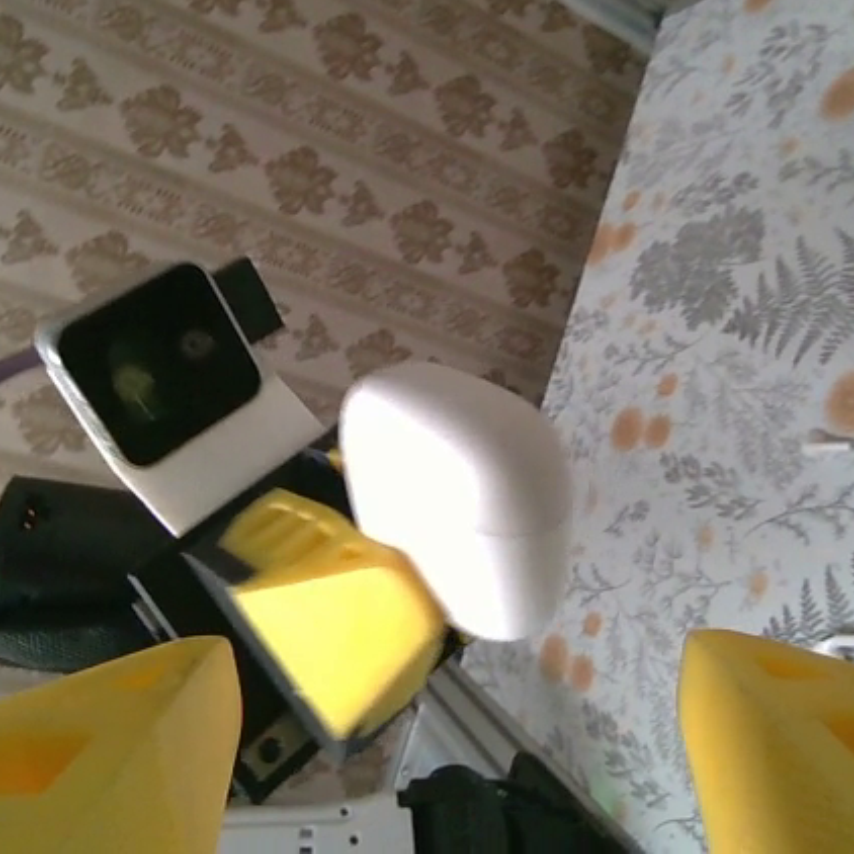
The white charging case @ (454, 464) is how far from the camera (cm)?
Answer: 11.8
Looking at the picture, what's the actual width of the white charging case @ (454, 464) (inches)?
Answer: 1.9
